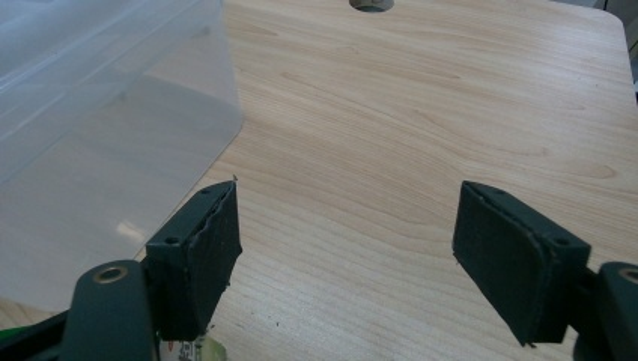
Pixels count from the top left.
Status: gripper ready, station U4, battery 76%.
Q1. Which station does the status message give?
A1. The status message gives station U4.

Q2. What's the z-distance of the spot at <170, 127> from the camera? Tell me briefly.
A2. 17.5 cm.

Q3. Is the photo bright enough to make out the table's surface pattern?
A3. Yes, the light is good enough to see the grain pattern on the table.

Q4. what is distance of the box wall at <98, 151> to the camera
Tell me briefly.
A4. 14.0 cm, roughly.

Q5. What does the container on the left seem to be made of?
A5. It seems to be made of translucent plastic.

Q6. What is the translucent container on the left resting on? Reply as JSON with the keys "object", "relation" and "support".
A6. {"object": "translucent container", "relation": "on", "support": "table"}

